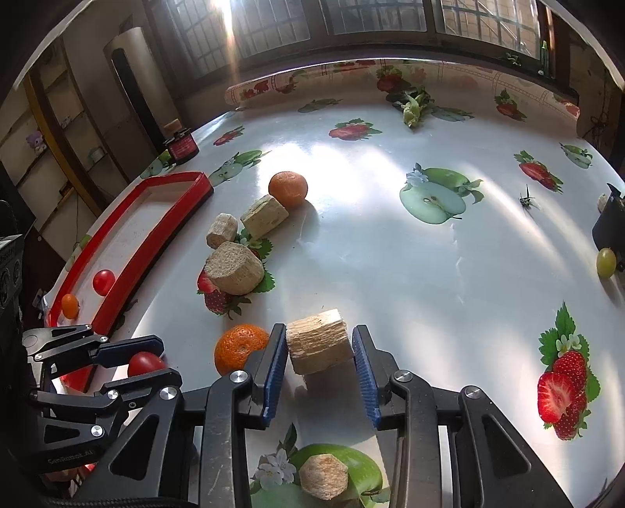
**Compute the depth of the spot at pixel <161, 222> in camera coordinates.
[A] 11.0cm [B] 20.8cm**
[B] 20.8cm

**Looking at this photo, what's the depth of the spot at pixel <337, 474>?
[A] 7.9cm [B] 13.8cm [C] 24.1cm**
[A] 7.9cm

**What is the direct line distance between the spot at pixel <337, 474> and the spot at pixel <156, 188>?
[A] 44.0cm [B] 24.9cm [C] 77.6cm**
[A] 44.0cm

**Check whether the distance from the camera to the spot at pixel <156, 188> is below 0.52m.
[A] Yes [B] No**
[A] Yes

